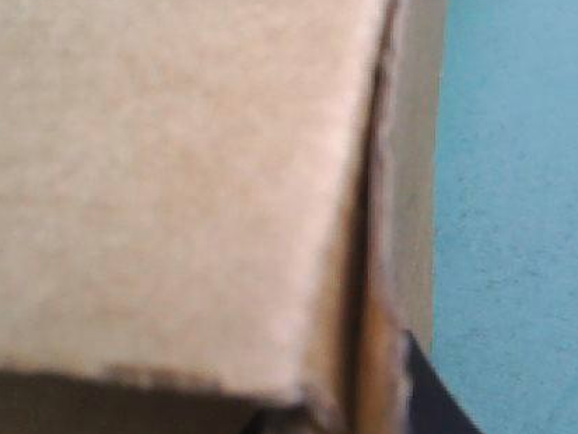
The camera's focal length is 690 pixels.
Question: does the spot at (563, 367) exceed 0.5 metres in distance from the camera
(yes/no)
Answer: No.

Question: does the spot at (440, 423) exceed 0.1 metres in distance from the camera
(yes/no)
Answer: No.

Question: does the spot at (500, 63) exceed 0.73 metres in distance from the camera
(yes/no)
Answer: No.

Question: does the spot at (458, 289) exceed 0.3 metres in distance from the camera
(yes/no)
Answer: No.

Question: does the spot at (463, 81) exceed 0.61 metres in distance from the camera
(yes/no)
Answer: No.

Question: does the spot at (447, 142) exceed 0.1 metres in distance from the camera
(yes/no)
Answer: Yes.

